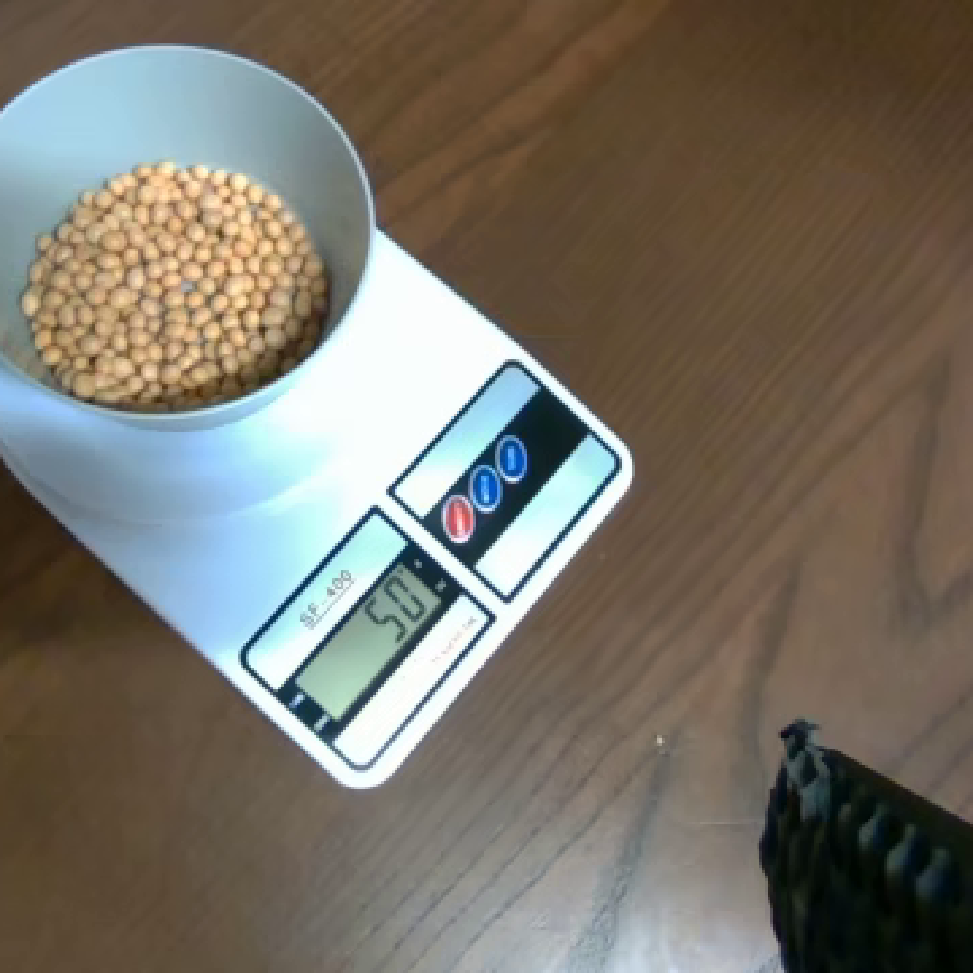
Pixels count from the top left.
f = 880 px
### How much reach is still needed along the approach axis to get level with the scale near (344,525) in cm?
18.5 cm

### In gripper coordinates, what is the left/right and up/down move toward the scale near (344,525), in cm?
0.5 cm left, 6.7 cm down

